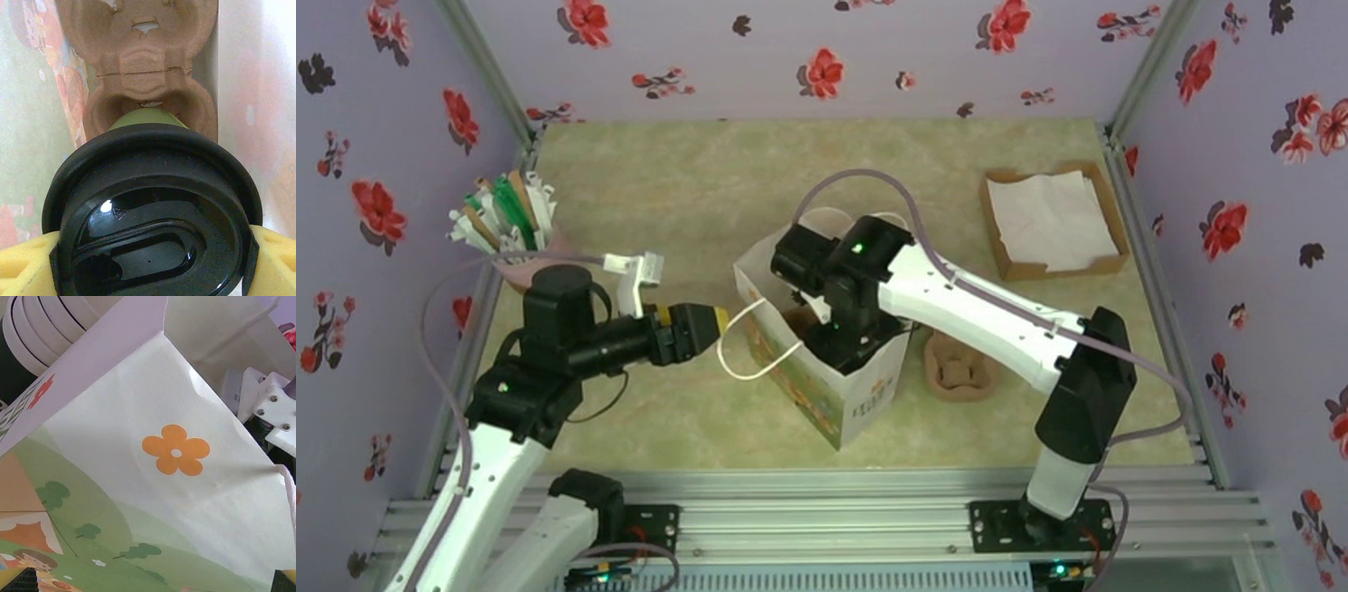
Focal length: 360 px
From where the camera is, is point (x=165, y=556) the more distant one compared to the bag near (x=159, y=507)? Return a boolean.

True

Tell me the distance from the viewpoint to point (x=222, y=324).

0.215 meters

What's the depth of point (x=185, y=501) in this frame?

0.153 meters

